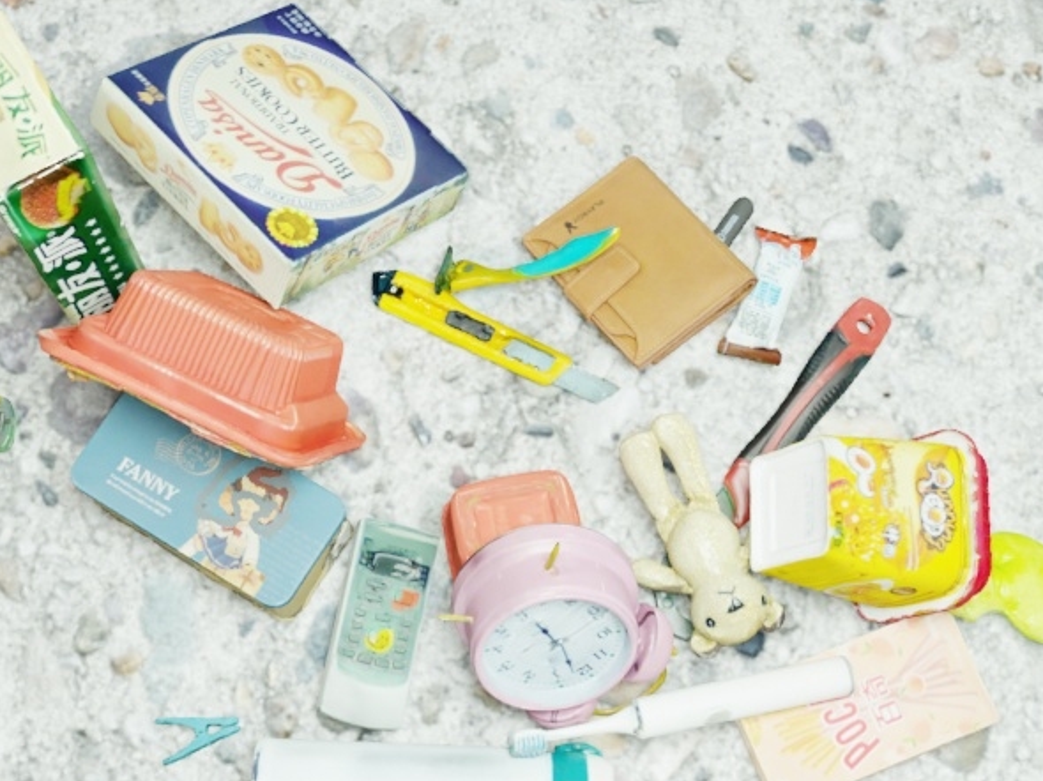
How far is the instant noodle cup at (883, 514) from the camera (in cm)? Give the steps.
Edges: (744, 527), (991, 527)
True span ≈ 15.4 cm
Span in pixels = 991 - 744 = 247 px
Focal length ≈ 1620 px
Distance from the camera = focal length · true span / span in pixels = 1620 · 15.4 / 247 = 101.0 cm
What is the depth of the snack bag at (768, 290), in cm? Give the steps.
Edges: (786, 233), (747, 359)
True span ≈ 9.0 cm
Span in pixels = √((786 - 747)² + (359 - 233)²) = 132 px
Distance from the camera = focal length · true span / span in pixels = 1620 · 9.0 / 132 = 110.5 cm
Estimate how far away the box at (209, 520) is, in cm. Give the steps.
Edges: (97, 429), (328, 568)
True span ≈ 17.6 cm
Span in pixels = √((328 - 97)² + (568 - 429)²) = 270 px
Distance from the camera = focal length · true span / span in pixels = 1620 · 17.6 / 270 = 105.6 cm
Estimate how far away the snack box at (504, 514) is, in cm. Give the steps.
Edges: (443, 538), (569, 484)
True span ≈ 8.9 cm
Span in pixels = √((569 - 443)² + (538 - 484)²) = 137 px
Distance from the camera = focal length · true span / span in pixels = 1620 · 8.9 / 137 = 105.2 cm
